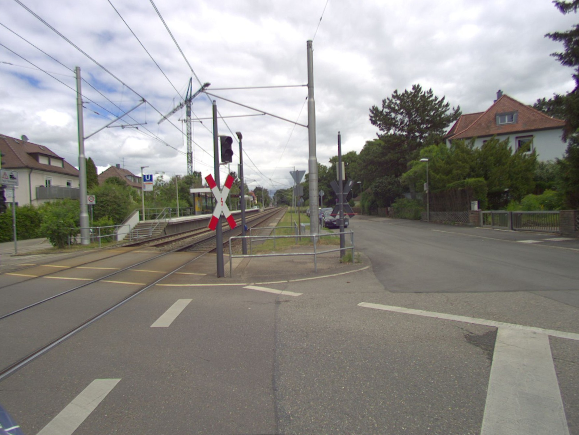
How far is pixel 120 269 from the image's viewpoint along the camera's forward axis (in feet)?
32.0

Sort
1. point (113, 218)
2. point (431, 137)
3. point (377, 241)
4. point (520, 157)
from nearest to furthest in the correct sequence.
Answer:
1. point (377, 241)
2. point (113, 218)
3. point (520, 157)
4. point (431, 137)

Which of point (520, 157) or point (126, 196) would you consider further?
point (520, 157)

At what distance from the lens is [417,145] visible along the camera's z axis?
142ft

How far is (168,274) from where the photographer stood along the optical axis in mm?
8968

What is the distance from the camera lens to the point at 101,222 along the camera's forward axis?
19393 millimetres

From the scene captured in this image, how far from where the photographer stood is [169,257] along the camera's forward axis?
40.4ft

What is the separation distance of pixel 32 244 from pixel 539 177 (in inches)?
1545

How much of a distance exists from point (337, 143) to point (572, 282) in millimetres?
6874

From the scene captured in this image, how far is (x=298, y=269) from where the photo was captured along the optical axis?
31.8 ft

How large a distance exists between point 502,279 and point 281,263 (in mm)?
5542

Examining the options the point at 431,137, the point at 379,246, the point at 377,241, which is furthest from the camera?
the point at 431,137

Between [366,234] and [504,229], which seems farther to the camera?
[366,234]

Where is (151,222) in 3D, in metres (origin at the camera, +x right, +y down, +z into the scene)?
(-10.46, 0.37, 26.77)

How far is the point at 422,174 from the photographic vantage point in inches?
1297

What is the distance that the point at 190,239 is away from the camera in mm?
22743

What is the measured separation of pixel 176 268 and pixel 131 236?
11783 mm

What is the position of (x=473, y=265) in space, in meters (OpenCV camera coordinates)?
(4.88, 1.23, 9.93)

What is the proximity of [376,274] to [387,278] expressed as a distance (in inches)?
27.0

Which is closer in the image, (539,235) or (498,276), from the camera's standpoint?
(498,276)

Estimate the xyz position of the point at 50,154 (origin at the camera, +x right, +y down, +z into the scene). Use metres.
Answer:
(-32.07, -8.24, 46.70)

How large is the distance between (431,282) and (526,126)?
32402 mm

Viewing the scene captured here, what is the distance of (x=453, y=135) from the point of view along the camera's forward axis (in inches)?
1517
